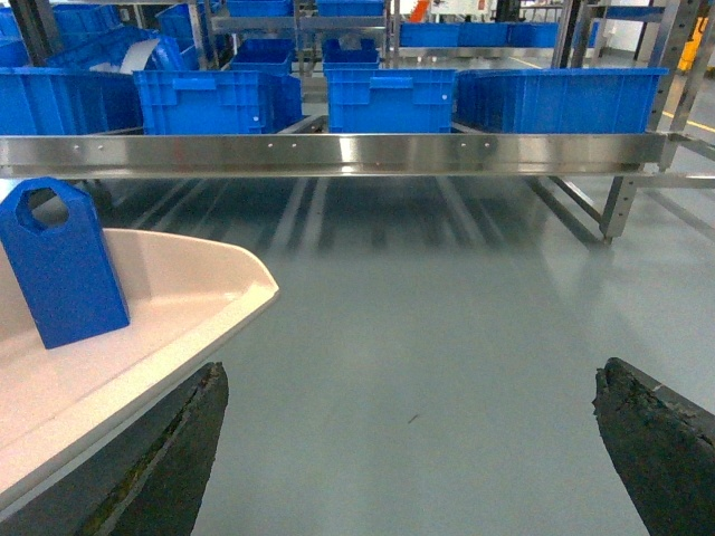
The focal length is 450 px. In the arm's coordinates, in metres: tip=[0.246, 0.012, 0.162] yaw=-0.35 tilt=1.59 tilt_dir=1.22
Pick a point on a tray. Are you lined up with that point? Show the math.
Tray: pixel (169, 303)
Where the gripper would land, going straight down: below the picture
Error right in the picture ≈ -0.137 m
Error up in the picture ≈ 0.166 m
Picture right, in the arm's axes = (cos(yaw), sin(yaw)) = (cos(-0.35), sin(-0.35)) = (0.939, -0.343)
Picture up, in the arm's axes = (-sin(yaw), cos(yaw)) = (0.343, 0.939)
Move = error right · picture right + error up · picture up = -0.137 · (0.939, -0.343) + 0.166 · (0.343, 0.939) = (-0.072, 0.203) m
Target = tip + move = (0.246, 0.012) + (-0.072, 0.203) = (0.174, 0.215) m
Length of the move = √((-0.072)² + 0.203²) = 0.215 m
Lined up (within 0.02 m)? 0.215 ≥ 0.02, so no
